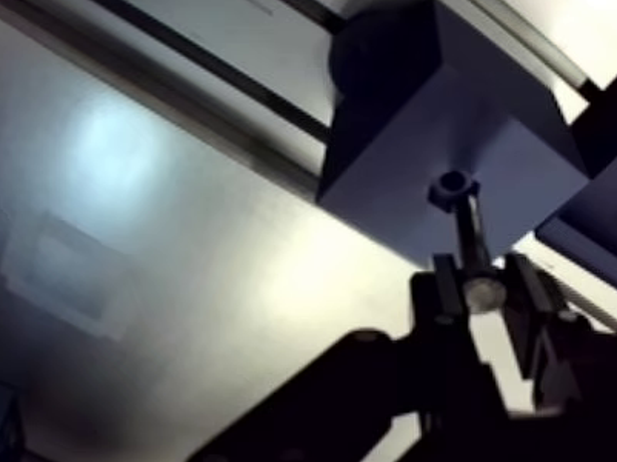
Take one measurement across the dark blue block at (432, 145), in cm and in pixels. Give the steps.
Real size ≈ 11.0 cm
Opposite edges: (331, 61), (532, 229)
Size in the image = √((532 - 331)² + (229 - 61)²) = 262 px
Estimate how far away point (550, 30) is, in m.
0.24
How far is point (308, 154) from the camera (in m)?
0.29
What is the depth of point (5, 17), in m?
0.23
